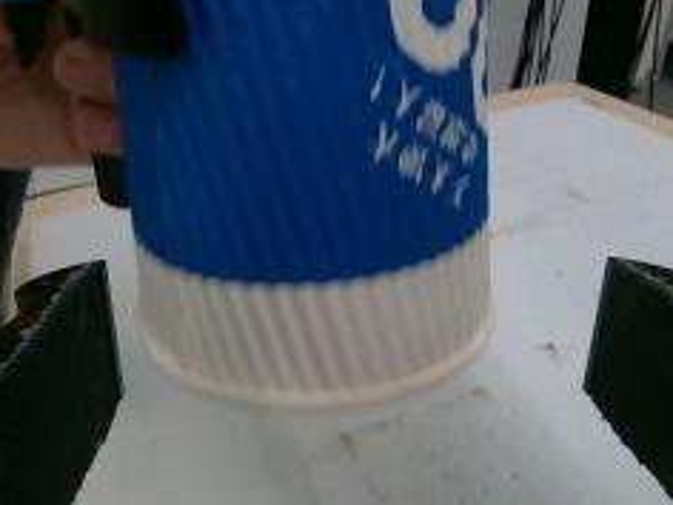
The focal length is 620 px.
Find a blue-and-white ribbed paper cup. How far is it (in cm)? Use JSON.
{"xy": [306, 121], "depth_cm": 9.0}
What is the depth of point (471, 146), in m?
0.104
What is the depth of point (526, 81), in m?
1.244
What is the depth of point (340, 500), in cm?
25.4
